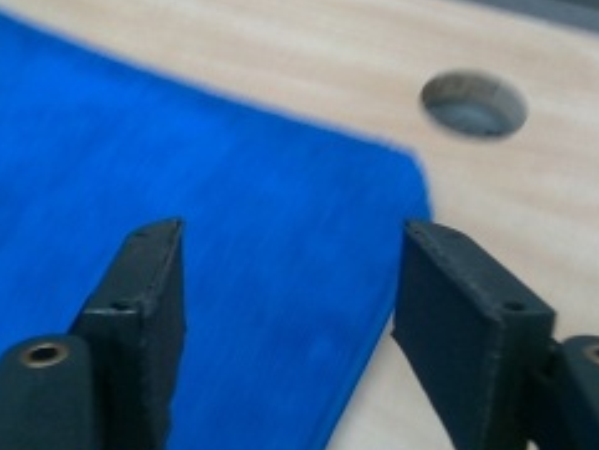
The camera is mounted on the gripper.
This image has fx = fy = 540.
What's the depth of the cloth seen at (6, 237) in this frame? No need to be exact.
Measured from the camera, the cloth seen at (6, 237) is 21 cm away.
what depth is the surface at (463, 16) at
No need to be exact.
Measured from the camera, the surface at (463, 16) is 31 cm away.
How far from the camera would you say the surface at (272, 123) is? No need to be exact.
The estimated depth of the surface at (272, 123) from the camera is 25 cm.
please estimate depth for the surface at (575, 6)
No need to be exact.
Measured from the camera, the surface at (575, 6) is 138 cm away.
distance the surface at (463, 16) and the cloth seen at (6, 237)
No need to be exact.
The straight-line distance between the surface at (463, 16) and the cloth seen at (6, 237) is 27 cm.
